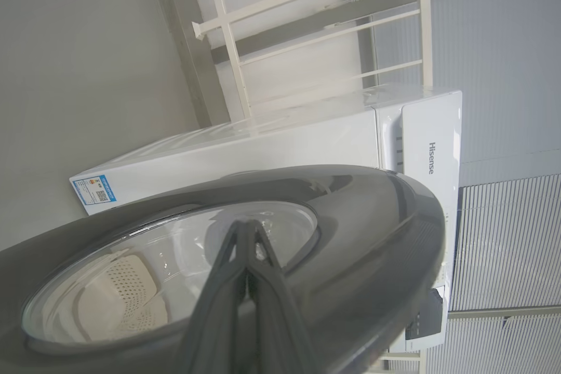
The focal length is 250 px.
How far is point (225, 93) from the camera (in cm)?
104.7
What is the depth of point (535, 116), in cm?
95.0
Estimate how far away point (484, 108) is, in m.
0.978
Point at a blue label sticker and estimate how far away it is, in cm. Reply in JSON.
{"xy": [93, 187], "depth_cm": 57.0}
